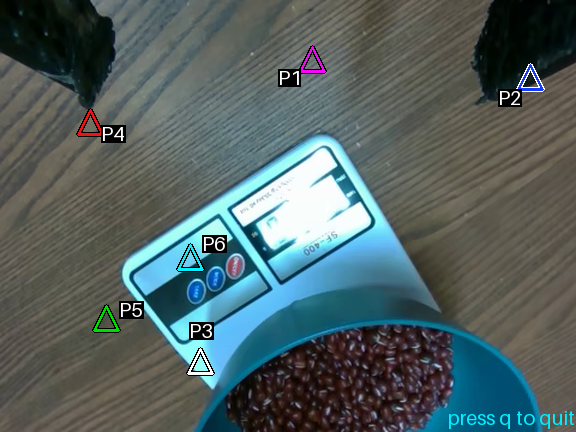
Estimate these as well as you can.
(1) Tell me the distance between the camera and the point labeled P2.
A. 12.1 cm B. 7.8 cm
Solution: B
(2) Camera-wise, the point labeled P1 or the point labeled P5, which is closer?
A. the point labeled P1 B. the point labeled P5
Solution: A
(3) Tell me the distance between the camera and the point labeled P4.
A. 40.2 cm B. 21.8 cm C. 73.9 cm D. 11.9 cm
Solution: B
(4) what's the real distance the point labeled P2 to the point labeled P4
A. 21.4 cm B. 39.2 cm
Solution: A
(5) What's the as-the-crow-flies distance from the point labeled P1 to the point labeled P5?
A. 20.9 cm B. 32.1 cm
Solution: A
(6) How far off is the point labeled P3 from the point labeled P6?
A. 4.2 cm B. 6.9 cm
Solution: B
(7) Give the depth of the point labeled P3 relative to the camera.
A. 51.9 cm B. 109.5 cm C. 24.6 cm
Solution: C
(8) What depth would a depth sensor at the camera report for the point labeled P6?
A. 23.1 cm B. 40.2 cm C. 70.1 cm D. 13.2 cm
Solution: A
